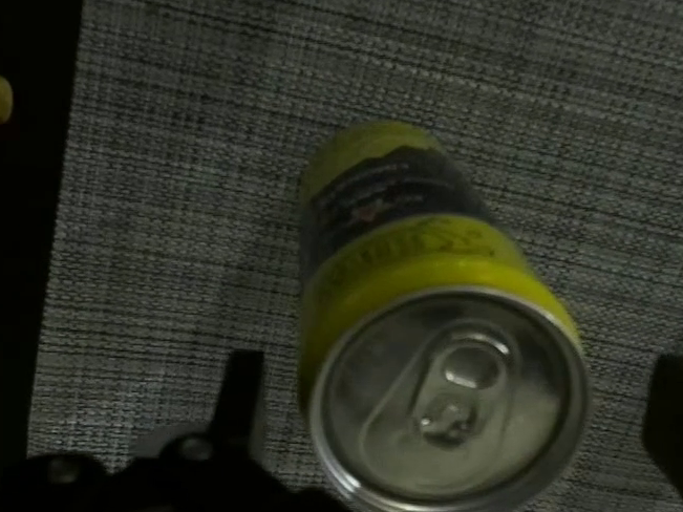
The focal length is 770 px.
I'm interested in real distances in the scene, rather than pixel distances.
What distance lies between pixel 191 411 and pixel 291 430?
1.62 inches

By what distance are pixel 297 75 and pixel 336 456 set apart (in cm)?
14.8

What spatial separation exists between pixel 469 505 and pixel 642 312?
169 mm

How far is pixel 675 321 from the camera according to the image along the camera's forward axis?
30.2 centimetres

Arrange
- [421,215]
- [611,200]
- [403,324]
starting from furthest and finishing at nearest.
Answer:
1. [611,200]
2. [421,215]
3. [403,324]

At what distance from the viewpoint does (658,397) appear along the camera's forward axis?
15.8cm

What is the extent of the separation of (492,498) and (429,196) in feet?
0.22

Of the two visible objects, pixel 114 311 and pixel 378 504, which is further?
pixel 114 311

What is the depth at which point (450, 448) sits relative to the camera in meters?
0.15

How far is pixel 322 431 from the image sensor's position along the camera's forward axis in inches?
5.99

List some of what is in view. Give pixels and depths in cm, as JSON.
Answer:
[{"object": "can", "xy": [405, 238], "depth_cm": 15.7}]

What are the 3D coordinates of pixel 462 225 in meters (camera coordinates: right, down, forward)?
(0.025, -0.006, 0.163)

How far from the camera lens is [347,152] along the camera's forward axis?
232mm

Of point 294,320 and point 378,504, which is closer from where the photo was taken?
point 378,504

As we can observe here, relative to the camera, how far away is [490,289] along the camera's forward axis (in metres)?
0.14

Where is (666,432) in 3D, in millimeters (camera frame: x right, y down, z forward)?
(64, 35, 153)

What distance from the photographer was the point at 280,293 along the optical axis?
0.949 feet

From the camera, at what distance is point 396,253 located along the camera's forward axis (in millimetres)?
153
